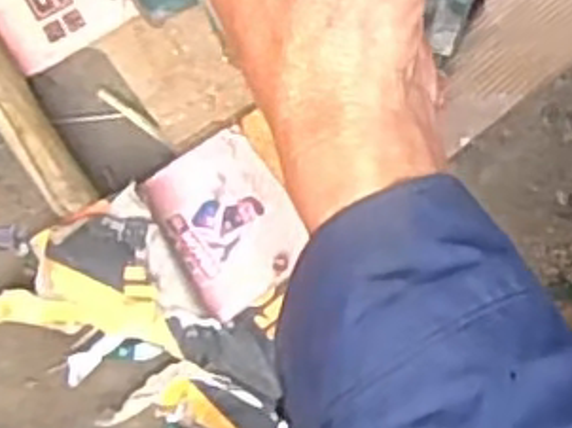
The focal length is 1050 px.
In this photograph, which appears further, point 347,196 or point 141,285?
point 141,285

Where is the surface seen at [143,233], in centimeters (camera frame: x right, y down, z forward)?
(-7.5, 1.0, 58.2)

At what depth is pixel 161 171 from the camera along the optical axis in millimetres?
612

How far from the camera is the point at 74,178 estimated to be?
1.982 ft

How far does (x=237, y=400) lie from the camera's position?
59.7 centimetres

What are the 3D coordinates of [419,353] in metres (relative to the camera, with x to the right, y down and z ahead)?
(0.032, 0.033, 0.253)

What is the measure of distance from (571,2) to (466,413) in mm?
427

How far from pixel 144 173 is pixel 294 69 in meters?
0.372

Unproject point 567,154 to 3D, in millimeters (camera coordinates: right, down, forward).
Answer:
(168, -35, 616)

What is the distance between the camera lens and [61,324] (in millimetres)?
600

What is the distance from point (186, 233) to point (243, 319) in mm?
57

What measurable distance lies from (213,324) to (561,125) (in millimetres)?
234

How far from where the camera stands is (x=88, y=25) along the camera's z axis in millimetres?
643

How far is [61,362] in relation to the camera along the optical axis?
613 millimetres

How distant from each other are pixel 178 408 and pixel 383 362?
362mm

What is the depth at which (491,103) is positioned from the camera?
0.610 meters

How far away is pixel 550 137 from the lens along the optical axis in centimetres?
61.7

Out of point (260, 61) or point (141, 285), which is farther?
point (141, 285)

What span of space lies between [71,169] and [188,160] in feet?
0.208

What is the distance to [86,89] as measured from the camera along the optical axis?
64.1 centimetres
